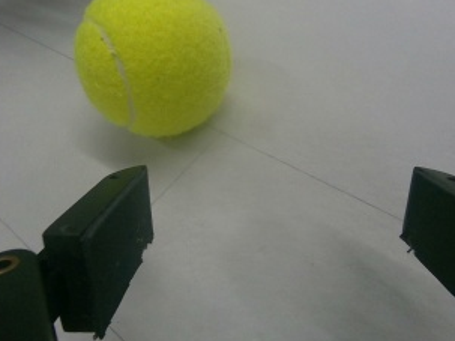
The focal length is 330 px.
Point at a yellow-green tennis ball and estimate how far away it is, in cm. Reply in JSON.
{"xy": [153, 47], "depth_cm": 11.7}
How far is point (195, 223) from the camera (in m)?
0.134
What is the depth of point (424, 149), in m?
0.146
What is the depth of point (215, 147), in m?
0.157
